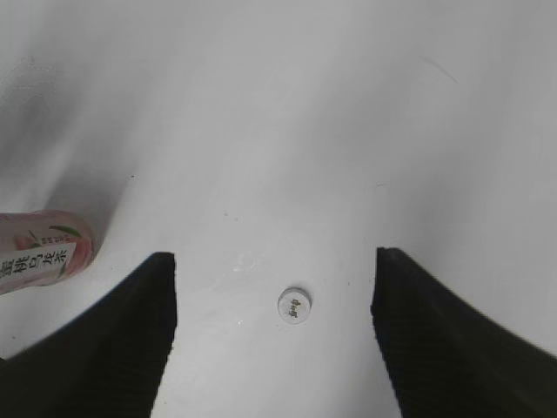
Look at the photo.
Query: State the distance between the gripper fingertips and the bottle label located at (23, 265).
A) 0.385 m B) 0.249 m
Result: B) 0.249 m
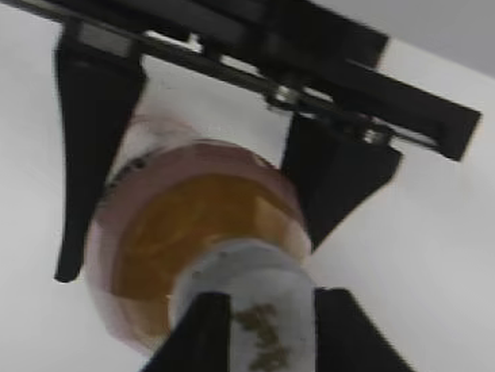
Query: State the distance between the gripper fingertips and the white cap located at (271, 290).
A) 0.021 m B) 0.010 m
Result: B) 0.010 m
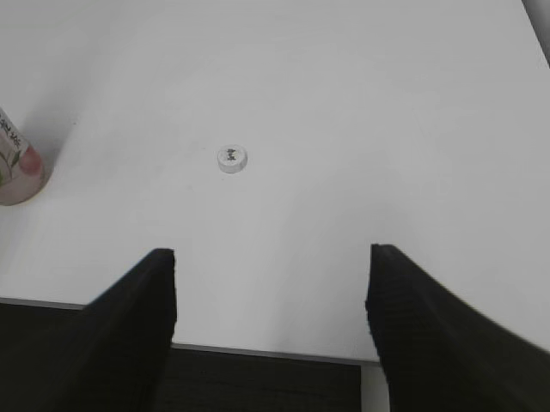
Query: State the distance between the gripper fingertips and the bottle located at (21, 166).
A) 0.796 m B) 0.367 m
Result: B) 0.367 m
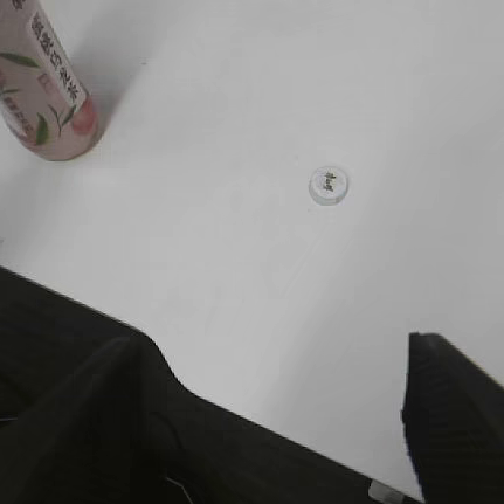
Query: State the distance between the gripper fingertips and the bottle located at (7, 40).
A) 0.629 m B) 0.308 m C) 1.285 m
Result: B) 0.308 m
